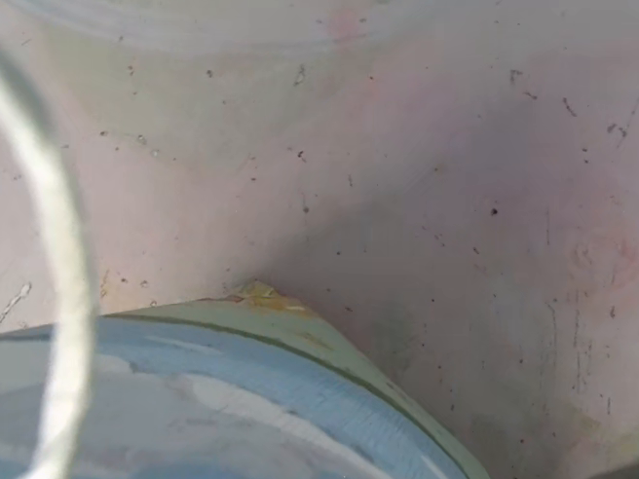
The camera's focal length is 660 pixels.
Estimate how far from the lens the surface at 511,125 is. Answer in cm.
It's about 31.7cm away.

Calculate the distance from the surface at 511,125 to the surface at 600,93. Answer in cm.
I get 4.5cm.

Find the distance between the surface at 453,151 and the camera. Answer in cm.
I'd say 32.4cm.

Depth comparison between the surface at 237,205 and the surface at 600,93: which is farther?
It would be the surface at 237,205.

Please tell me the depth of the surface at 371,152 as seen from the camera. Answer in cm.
Close to 33.6cm.

